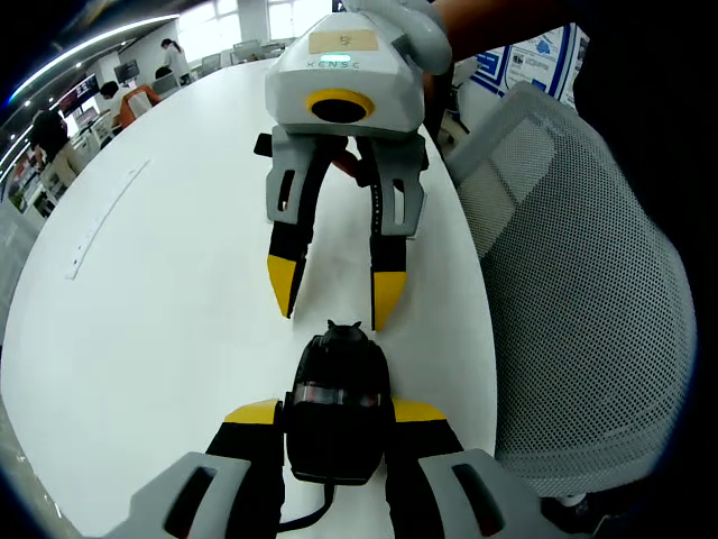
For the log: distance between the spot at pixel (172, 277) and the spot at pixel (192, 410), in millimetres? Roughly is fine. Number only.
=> 139
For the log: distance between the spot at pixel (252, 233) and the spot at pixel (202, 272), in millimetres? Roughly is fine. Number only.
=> 68
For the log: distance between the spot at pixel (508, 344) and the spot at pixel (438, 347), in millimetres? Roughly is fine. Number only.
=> 89
